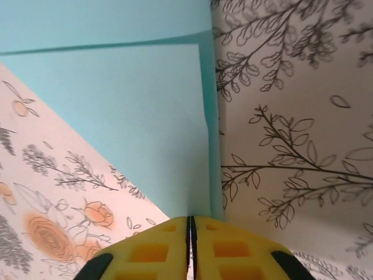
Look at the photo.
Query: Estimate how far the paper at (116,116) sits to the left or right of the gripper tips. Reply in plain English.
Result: 3.0 centimeters left, more or less.
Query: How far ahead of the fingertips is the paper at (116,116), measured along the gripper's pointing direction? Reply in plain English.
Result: The paper at (116,116) is 1.8 centimeters ahead.
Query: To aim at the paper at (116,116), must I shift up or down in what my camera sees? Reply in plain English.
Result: Up.
